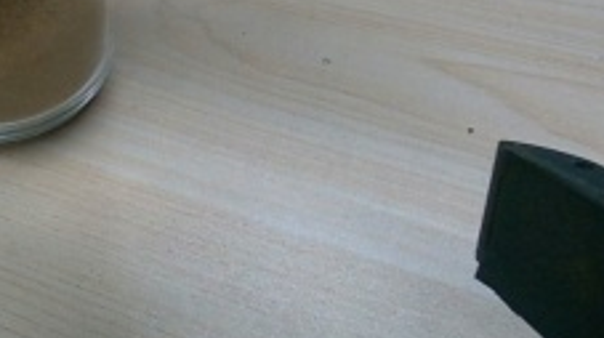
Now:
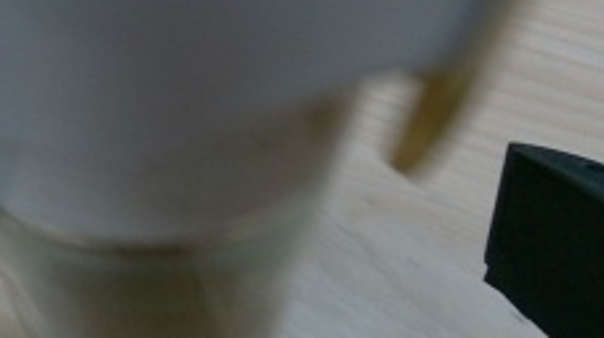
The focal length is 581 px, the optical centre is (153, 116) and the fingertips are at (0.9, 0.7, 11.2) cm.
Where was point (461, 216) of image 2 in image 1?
[292, 1]
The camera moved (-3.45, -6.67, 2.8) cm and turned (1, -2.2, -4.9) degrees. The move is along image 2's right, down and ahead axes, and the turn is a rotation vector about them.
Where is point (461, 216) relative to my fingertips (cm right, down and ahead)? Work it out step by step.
Same point in image 1: (292, 1)
Lens distortion: small
Corrected for the turn = (292, 1) rotated by (-1, 2.2, 4.9) degrees = (324, 24)
Parallax in y = 24 - 216 = -192 px
Pixels from centre = 24 - 116 = -92 px
Depth = (focal length * move down - pixels from centre * move ahead) / parallax = (581 * (-6.67) - (-92) * 2.8) / (-192) = (-3875.27 - (-257.6)) / (-192) = -3617.67 / (-192) = 18.8 cm
Right of the camera = (x - centre x) * depth / focal length = (461 - 153) * 18.8 / 581 = 10.0 cm
Down from the camera = (y - centre y) * depth / focal length = (216 - 116) * 18.8 / 581 = 3.2 cm
From the fingertips = (right, down, depth) - fingertips = (10.0, 3.2, 18.8) - (0.9, 0.7, 11.2) = (9.1, 2.5, 7.6) cm
Between the fingers? no
